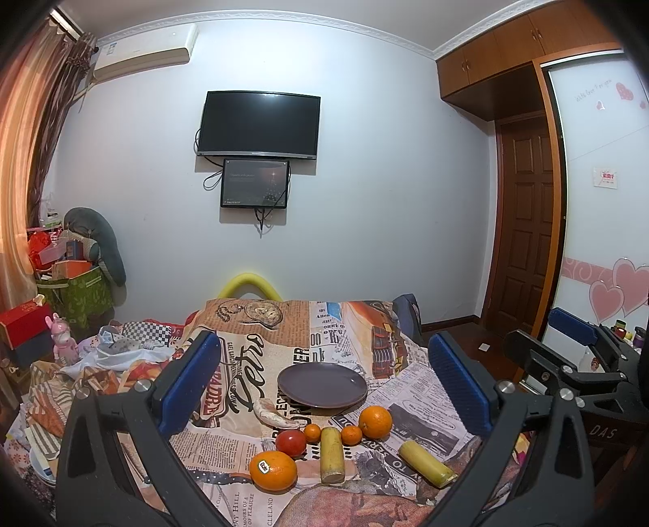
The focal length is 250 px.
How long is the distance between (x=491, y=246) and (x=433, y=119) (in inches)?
49.20

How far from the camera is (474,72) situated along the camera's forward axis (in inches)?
45.86

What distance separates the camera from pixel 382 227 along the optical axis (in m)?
1.68

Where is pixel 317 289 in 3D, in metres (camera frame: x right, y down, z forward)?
(-0.052, 0.185, 1.643)

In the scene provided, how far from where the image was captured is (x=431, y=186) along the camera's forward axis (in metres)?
1.74

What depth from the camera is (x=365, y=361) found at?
2.018ft

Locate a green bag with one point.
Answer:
(76, 297)

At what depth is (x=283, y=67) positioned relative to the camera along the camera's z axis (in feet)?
4.22

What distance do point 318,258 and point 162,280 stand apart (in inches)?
40.70

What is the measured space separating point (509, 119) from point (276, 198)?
215.8cm

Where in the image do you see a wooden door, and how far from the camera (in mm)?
(523, 251), 1608 mm

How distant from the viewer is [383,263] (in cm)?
173.9

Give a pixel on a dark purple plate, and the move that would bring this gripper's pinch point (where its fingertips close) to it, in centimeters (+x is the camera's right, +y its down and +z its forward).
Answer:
(322, 384), offset (-0.6, 24.1, 37.8)

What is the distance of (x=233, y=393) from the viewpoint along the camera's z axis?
0.42m

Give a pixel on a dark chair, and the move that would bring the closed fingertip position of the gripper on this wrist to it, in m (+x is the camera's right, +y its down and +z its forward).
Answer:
(407,318), offset (0.556, 0.355, 1.467)

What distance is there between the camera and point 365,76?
143.5 centimetres

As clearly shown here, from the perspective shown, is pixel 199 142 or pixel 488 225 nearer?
pixel 199 142

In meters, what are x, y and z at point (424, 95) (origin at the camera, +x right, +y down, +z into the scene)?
(0.797, -1.340, 1.575)

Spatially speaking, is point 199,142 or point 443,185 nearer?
point 199,142

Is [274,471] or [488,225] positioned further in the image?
[488,225]

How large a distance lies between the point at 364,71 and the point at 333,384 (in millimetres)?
1914

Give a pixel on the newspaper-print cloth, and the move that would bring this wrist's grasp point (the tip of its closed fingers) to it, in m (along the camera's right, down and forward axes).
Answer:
[426,390], offset (0.232, 0.262, 0.355)

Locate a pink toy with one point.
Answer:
(63, 344)
